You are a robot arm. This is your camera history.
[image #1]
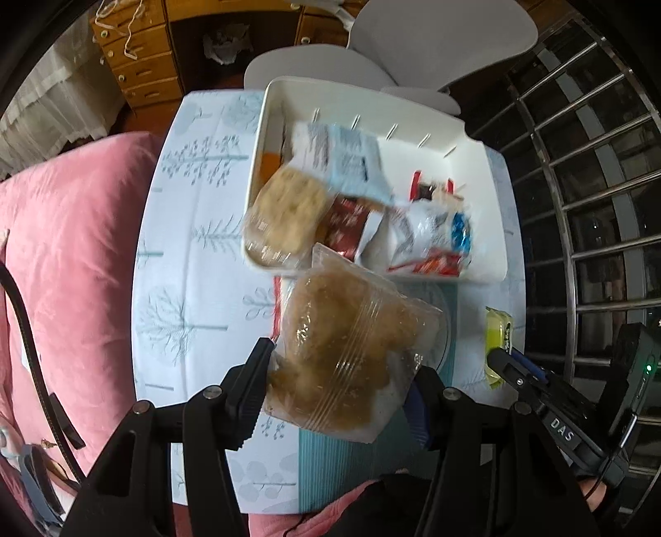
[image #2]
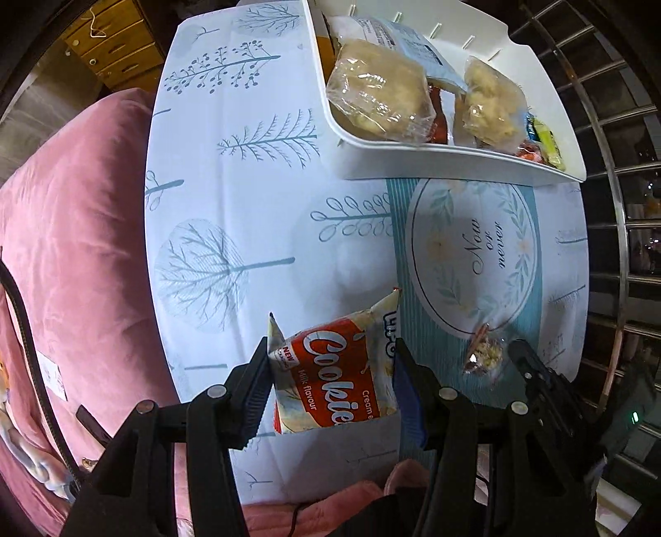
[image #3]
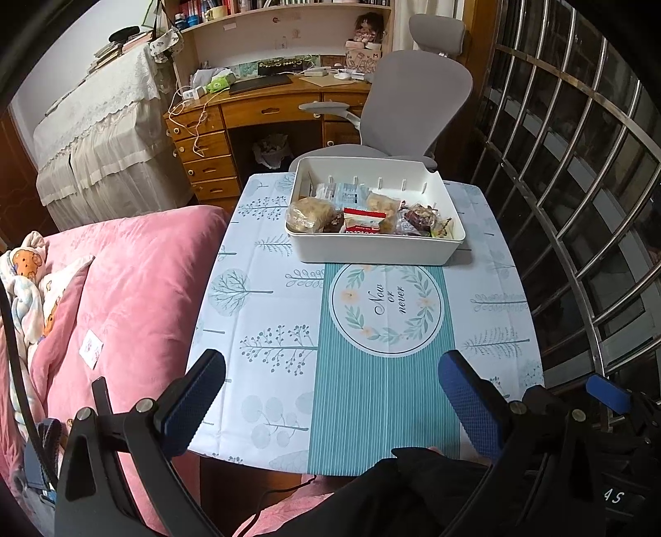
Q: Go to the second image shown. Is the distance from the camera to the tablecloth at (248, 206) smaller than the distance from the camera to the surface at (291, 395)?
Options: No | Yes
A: No
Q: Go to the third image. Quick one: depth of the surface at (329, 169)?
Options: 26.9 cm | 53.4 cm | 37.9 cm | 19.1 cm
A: 53.4 cm
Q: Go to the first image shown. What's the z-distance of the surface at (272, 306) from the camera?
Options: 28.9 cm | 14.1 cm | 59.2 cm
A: 28.9 cm
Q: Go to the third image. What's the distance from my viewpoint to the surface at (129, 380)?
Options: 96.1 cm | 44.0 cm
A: 44.0 cm
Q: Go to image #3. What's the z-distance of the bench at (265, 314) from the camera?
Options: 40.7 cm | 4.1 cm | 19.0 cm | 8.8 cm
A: 40.7 cm
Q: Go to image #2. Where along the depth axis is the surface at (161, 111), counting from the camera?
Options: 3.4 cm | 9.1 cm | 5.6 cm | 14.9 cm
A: 14.9 cm
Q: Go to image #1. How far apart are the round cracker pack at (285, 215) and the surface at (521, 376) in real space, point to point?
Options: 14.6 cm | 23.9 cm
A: 23.9 cm
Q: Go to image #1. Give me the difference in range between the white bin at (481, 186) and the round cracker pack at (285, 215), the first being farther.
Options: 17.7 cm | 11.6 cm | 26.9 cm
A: 11.6 cm
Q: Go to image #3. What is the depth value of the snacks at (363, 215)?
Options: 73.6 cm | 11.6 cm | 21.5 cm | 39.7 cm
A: 39.7 cm
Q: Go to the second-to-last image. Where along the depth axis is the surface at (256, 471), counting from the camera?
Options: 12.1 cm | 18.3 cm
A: 18.3 cm
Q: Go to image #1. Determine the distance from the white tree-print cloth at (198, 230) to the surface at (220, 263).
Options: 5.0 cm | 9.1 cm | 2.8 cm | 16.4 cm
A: 5.0 cm
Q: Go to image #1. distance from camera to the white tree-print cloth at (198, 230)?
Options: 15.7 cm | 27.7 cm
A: 27.7 cm
